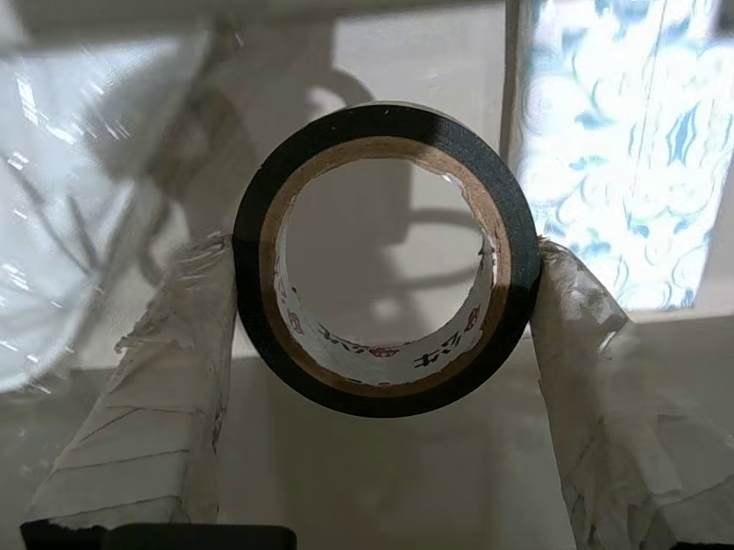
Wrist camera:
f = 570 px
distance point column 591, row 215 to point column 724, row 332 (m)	0.143
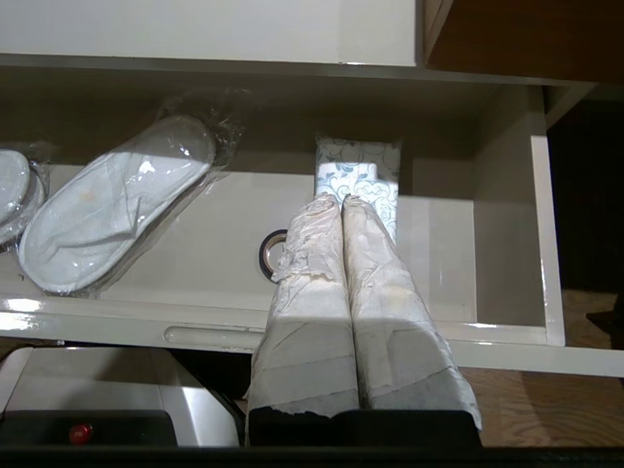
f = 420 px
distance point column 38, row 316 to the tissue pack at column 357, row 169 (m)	0.357
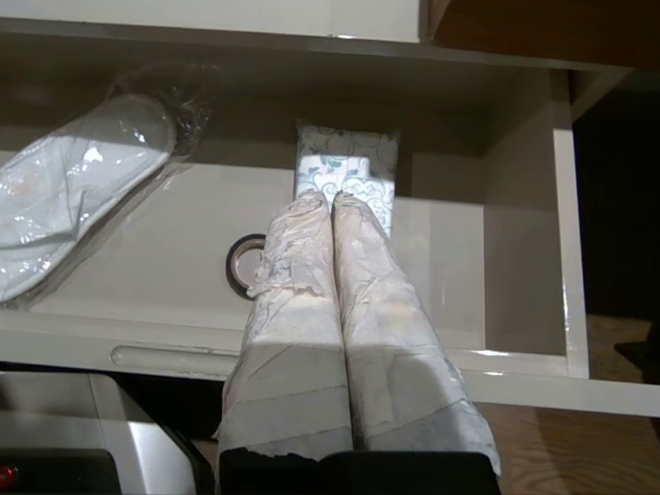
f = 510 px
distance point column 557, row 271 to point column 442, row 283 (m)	0.142
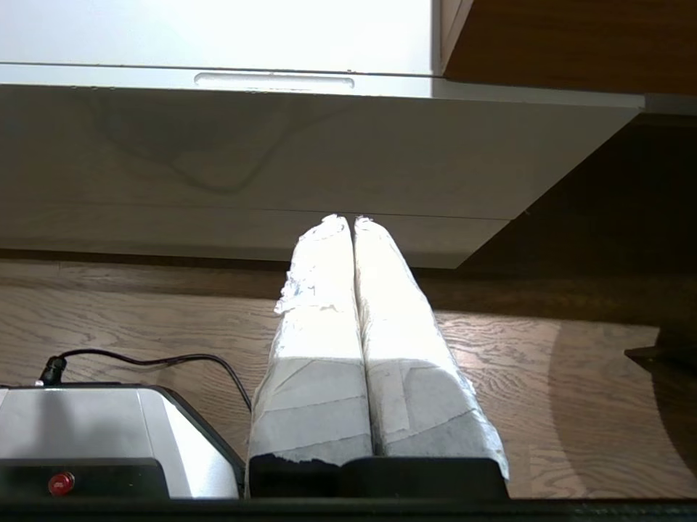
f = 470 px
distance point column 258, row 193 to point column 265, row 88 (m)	0.197
